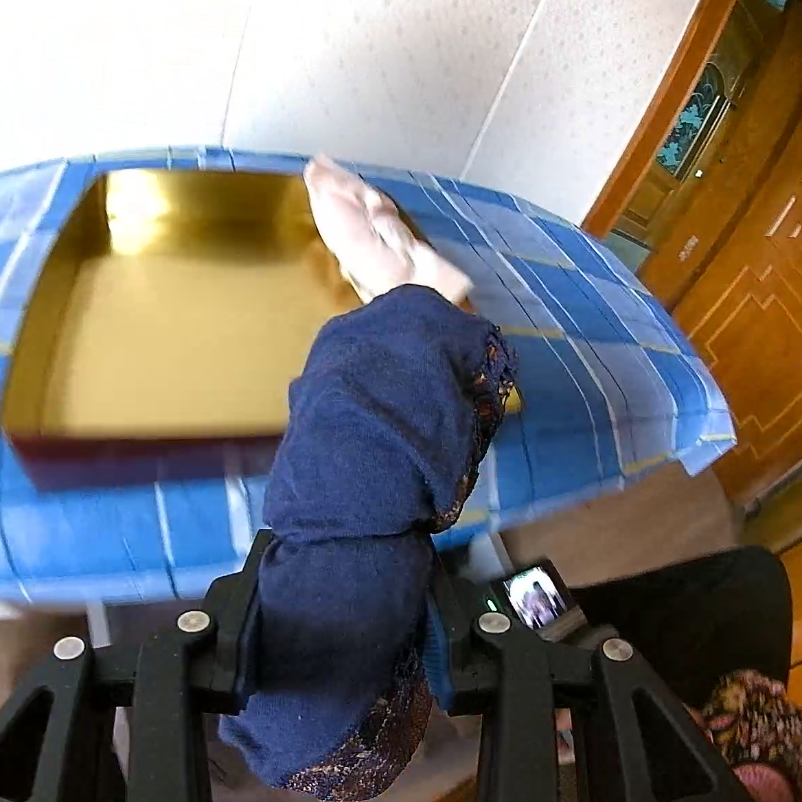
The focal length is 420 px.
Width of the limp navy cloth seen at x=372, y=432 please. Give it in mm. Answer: Best guess: 41 mm.
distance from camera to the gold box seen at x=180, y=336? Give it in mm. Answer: About 275 mm.
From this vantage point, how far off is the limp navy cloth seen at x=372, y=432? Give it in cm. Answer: About 9.6 cm from the camera.
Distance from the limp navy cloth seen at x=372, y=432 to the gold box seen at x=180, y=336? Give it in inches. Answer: 8.8 in
